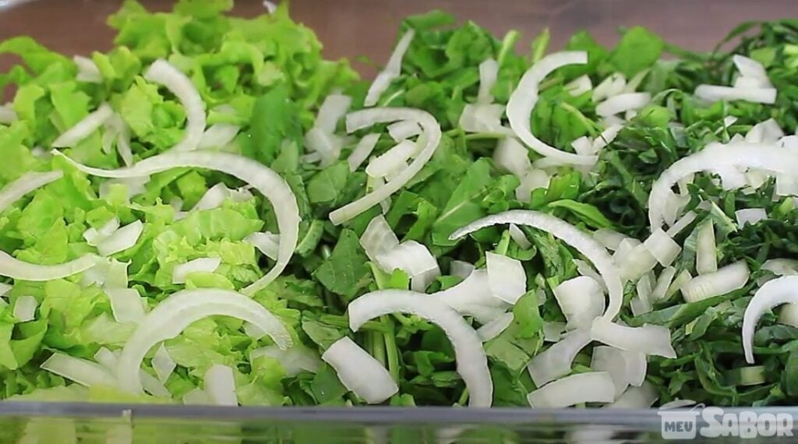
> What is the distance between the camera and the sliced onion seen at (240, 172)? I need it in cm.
36.4
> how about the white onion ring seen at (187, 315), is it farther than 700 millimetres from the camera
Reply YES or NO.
NO
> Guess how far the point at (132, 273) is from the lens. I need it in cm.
34.3
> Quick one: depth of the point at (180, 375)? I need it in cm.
32.3
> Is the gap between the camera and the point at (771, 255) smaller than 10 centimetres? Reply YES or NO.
NO
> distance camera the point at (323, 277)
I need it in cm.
34.0
